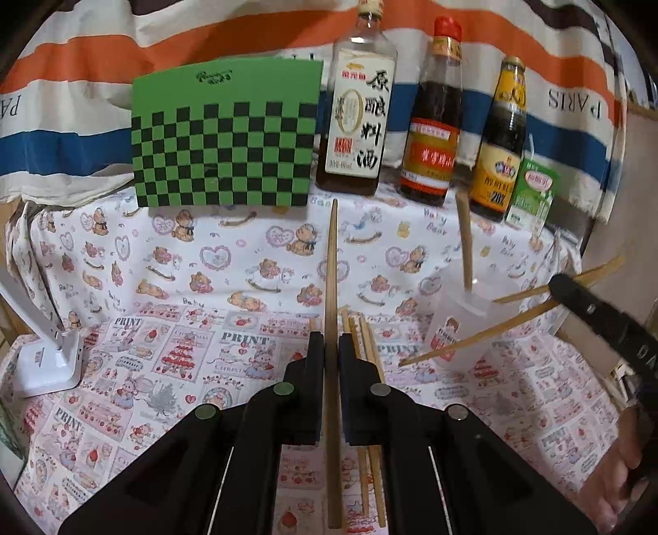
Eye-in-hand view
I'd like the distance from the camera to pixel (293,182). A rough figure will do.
Estimated at 20 centimeters.
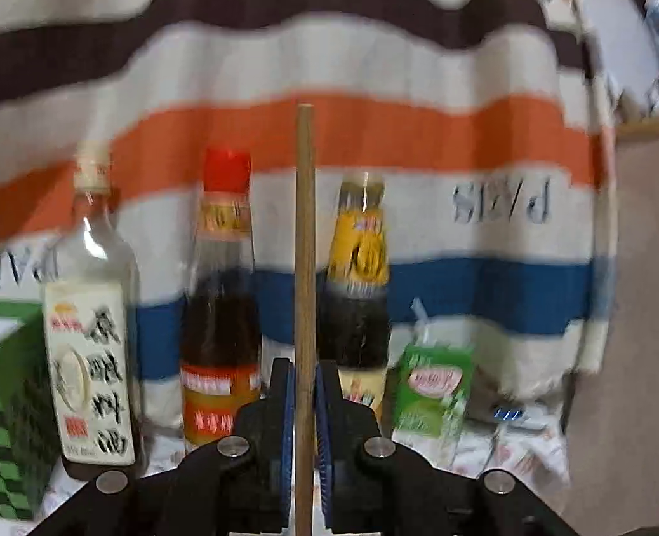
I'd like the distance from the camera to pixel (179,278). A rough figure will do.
Estimated at 27 centimeters.
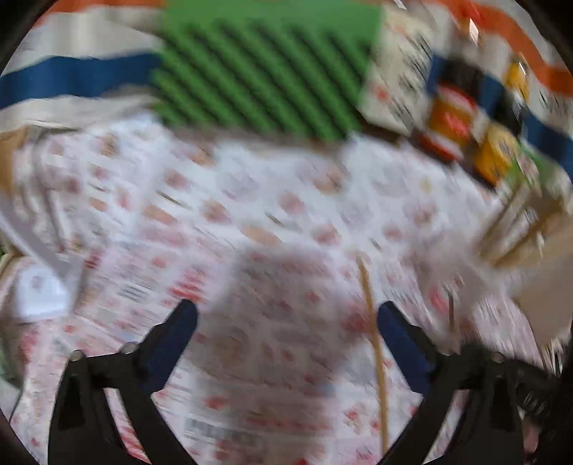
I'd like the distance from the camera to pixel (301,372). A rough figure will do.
Estimated at 16 centimeters.
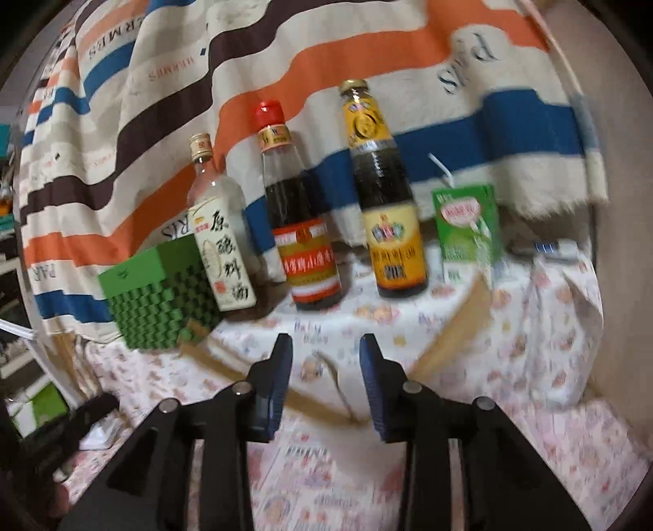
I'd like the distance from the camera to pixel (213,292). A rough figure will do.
Estimated at 33 centimeters.
